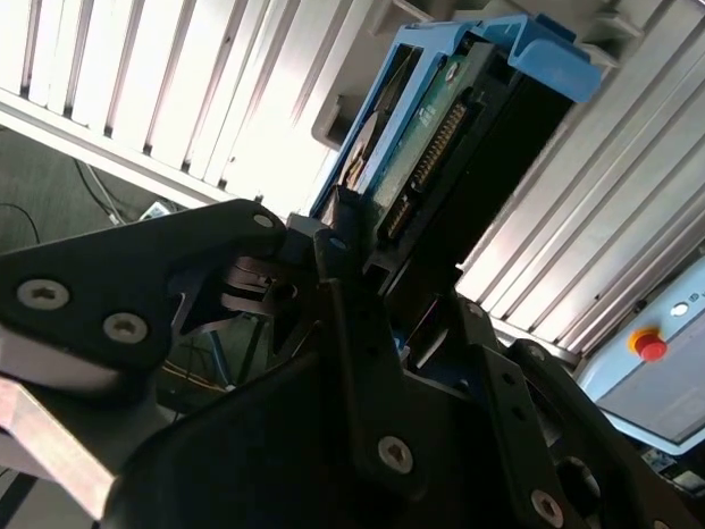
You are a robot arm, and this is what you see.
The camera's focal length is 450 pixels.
Of the two, the point at [43, 47] and the point at [610, 403], the farther is the point at [610, 403].
From the viewpoint of this photo, the point at [619, 216] is 47.3 cm away.
Measured from the camera, the point at [159, 109] is 43.2 cm away.
From the viewpoint of this photo, the point at [370, 193] is 15.3 cm away.
Of the point at [639, 38] and the point at [664, 464], the camera is farther from the point at [664, 464].
